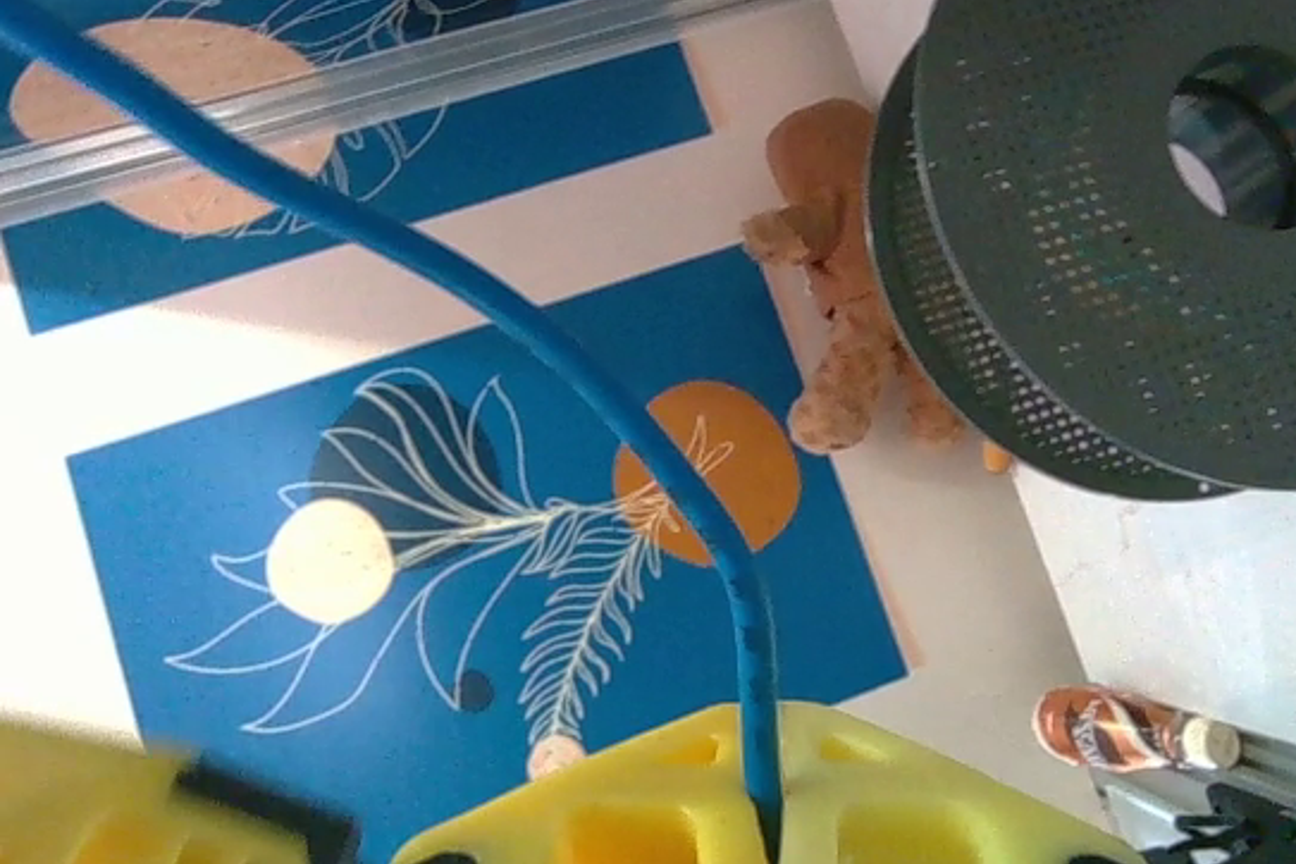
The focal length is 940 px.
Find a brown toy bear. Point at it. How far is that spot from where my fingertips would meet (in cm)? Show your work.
Where the fingertips would meet: pixel (772, 750), depth ≈ 9.4 cm
Brown toy bear: pixel (819, 146), depth ≈ 76.6 cm
Ahead = object depth - fingertip depth = 76.6 - 9.4 = 67.2 cm
Right of the fingertips ≈ 4.8 cm
Down from the fingertips ≈ -25.3 cm
Total distance = √(ahead² + right² + down²) = √(67.2² + 4.8² + (-25.3)²) = 72.0 cm
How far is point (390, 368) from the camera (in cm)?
81.5
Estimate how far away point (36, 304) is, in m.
0.794
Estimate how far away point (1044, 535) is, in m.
0.756
